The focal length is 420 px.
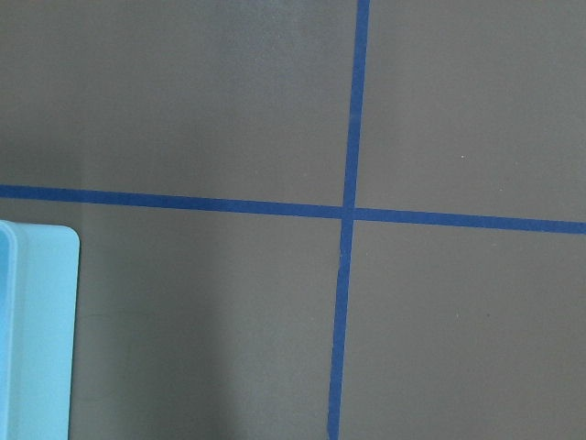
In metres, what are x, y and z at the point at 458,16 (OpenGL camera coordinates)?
(0.141, 0.173, -0.361)

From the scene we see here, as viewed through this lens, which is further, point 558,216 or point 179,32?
point 558,216

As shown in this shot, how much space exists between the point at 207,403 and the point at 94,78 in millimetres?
283

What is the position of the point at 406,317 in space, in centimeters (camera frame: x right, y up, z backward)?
(9.7, -8.5, -36.3)

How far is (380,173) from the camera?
1.178 ft

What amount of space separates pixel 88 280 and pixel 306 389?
20.2 centimetres

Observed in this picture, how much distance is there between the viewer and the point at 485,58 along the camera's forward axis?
1.192 ft

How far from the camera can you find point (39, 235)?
0.894 ft

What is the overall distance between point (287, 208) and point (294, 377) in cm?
14.3

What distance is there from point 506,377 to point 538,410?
0.141ft

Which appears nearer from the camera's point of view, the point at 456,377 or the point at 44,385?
the point at 44,385

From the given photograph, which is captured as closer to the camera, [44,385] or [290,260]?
[44,385]

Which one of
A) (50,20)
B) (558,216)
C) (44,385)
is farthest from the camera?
(558,216)

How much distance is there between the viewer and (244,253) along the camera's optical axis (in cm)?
35.3

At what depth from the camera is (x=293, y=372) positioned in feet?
1.173

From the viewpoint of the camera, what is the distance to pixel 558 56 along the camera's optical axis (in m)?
0.367

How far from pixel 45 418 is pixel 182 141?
0.227 meters

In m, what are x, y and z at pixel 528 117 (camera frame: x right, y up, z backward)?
(0.205, 0.088, -0.367)

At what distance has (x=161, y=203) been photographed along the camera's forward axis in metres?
0.347

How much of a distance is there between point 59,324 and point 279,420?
19.2 cm

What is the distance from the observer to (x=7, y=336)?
23.5cm

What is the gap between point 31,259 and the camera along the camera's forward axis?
25.8 cm

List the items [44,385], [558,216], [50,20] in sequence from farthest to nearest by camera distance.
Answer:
1. [558,216]
2. [50,20]
3. [44,385]
